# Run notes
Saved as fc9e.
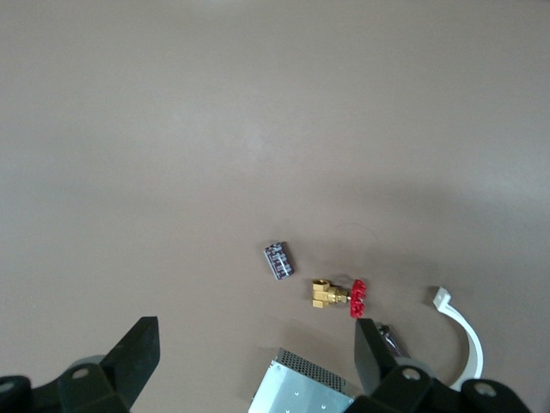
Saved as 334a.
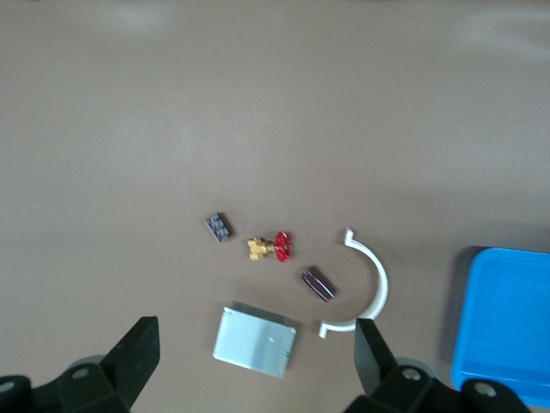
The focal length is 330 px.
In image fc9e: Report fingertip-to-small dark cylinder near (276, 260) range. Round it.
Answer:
Around 30cm, I'd say.
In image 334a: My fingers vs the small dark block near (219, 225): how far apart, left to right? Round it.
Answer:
9cm left, approximately.
